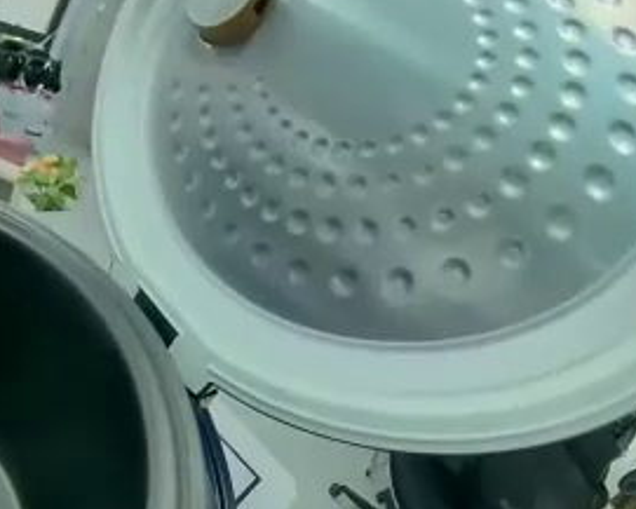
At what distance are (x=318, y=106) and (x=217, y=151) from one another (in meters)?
0.048

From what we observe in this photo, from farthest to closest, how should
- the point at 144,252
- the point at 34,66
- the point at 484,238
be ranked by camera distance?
the point at 34,66, the point at 144,252, the point at 484,238

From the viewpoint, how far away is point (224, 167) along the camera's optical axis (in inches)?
6.00

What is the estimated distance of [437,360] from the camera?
0.103 meters

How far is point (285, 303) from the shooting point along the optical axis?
134mm

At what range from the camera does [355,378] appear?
105 mm

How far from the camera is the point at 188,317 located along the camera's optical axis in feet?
0.419

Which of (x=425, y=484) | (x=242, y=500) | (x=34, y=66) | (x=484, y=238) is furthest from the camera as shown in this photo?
(x=34, y=66)

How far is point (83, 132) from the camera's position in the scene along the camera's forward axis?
3792mm

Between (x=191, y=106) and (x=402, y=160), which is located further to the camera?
(x=191, y=106)

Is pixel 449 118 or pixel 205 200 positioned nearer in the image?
pixel 449 118

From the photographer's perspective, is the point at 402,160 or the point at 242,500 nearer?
the point at 402,160

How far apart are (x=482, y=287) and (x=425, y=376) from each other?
0.098 feet

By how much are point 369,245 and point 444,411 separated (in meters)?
0.054

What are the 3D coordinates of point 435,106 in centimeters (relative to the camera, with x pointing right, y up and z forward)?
(3.8, 4.7, 12.1)

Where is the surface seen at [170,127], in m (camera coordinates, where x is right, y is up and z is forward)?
(-0.064, 0.062, 0.160)

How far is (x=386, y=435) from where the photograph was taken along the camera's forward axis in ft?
0.305

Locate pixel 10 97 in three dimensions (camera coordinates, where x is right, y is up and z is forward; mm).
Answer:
(-2795, 1819, 2686)

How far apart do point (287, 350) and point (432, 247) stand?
0.055m

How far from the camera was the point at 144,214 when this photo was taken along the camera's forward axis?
0.153 m

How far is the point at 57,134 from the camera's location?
138.47 inches

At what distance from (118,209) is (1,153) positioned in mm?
1849

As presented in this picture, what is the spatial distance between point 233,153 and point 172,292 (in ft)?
0.210
